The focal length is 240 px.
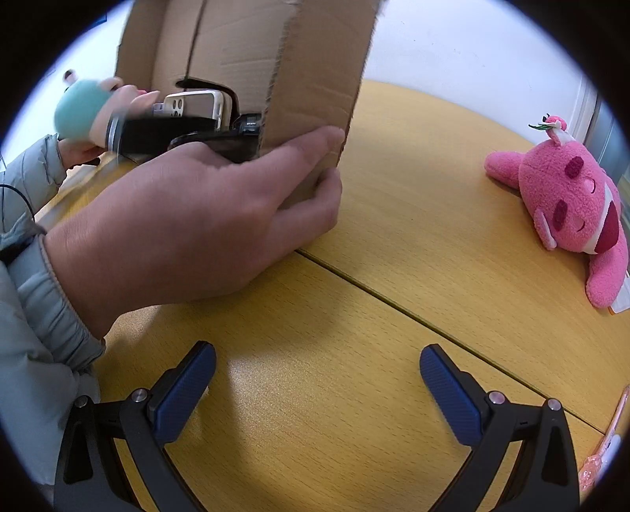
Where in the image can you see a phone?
(195, 104)

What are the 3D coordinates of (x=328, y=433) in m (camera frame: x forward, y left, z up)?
(0.092, -0.005, -0.072)

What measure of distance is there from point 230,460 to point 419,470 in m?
0.088

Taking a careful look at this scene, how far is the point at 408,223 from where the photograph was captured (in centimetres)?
17.1

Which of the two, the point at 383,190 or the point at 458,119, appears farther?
the point at 458,119

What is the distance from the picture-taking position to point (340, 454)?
0.280 ft

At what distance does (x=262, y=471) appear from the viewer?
79mm

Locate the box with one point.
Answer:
[315,79]

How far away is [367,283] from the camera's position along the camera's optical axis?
13.9 cm

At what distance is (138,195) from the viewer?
0.068 m

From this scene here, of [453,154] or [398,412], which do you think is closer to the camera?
[398,412]

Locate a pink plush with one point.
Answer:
(567,197)

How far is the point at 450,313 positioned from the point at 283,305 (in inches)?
3.84

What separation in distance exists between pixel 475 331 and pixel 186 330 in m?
0.168

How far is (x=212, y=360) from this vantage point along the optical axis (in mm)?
102

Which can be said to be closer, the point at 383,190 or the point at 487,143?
the point at 383,190

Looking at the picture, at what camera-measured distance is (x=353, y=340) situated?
4.68 inches

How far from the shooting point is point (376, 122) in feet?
1.015

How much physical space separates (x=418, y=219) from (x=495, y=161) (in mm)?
180

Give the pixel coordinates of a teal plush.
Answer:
(83, 110)

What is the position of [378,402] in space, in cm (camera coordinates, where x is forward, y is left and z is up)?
(10.0, -2.9, -6.1)
